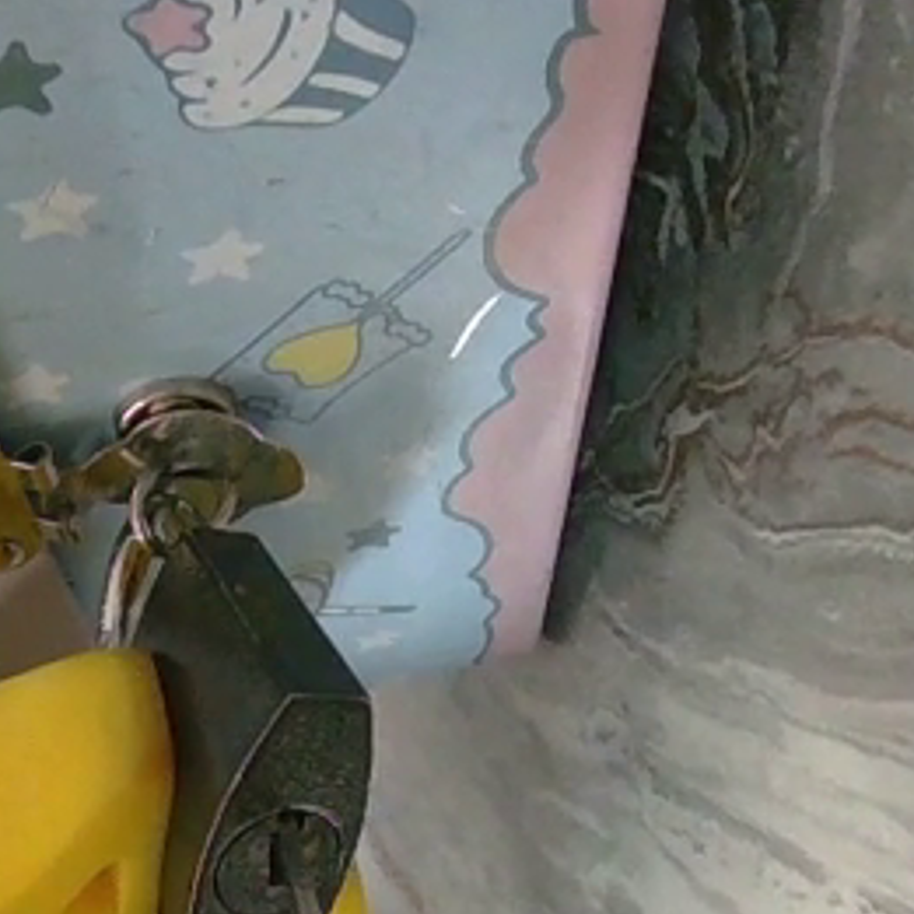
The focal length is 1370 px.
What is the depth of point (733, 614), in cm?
15.3
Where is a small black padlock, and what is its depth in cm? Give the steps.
Position in the image: (264, 702)
Edge pixels: (177, 775), (369, 754)
Span in pixels = sqrt((369 - 177)**2 + (775 - 754)**2) = 193 px
True span ~ 1.6 cm
Distance from the camera = focal length * true span / span in pixels = 1370 * 1.6 / 193 = 11.4 cm
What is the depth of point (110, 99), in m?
0.101
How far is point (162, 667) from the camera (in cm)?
12.2
